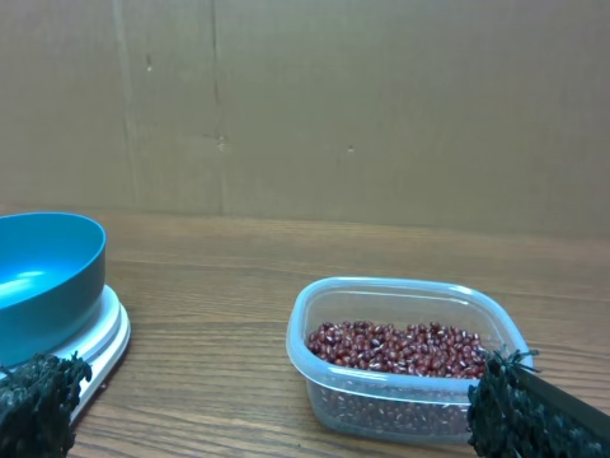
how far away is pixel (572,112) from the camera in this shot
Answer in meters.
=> 0.549 meters
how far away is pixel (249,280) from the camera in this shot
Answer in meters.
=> 0.479 meters
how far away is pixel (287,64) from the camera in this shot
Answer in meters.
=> 0.556 meters
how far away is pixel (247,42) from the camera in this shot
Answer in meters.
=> 0.549 meters
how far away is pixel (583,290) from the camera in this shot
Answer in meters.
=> 0.477 meters
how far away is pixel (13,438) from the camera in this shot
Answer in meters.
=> 0.071 meters
